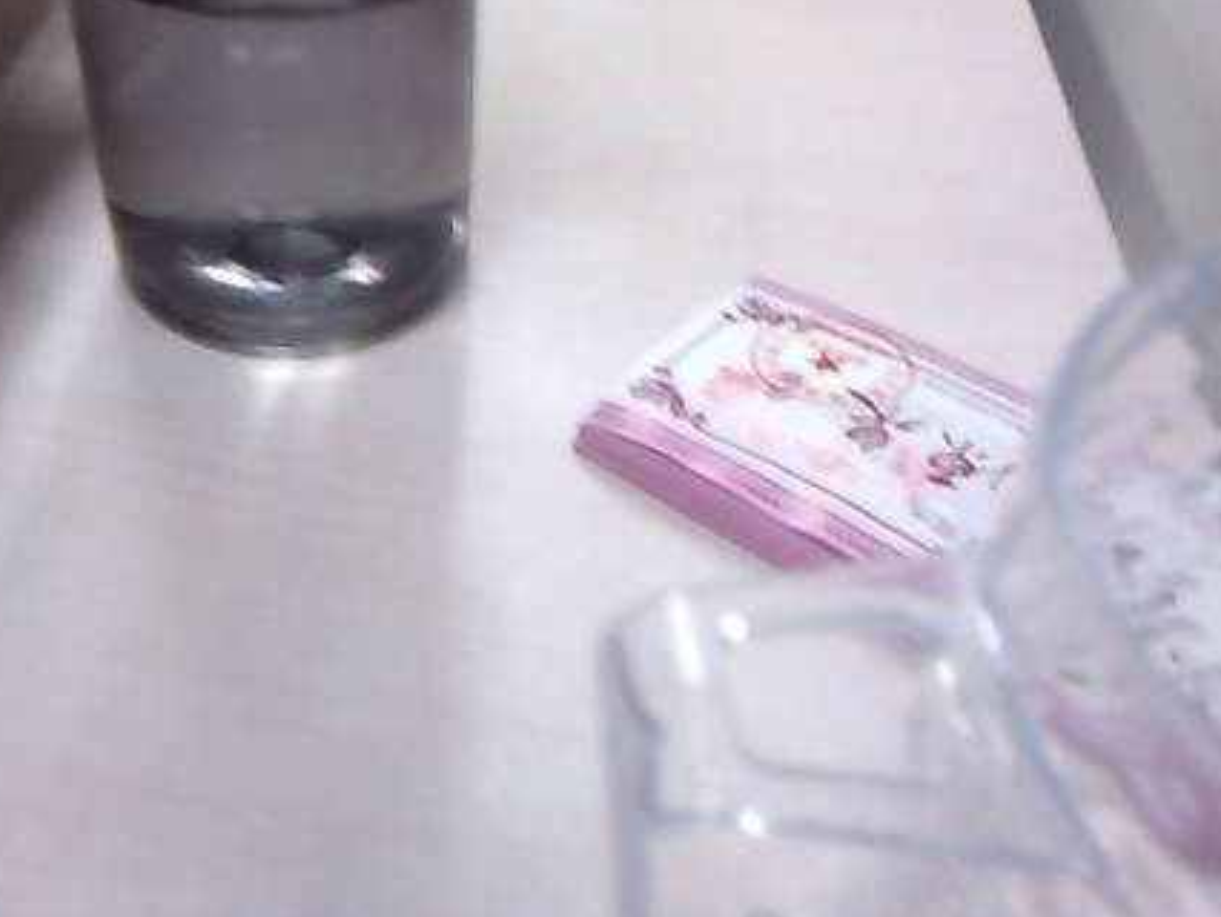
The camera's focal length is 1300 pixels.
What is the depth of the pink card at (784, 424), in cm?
21.8
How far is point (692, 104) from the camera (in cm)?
31.8
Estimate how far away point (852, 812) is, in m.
0.17
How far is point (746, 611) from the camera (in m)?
0.20
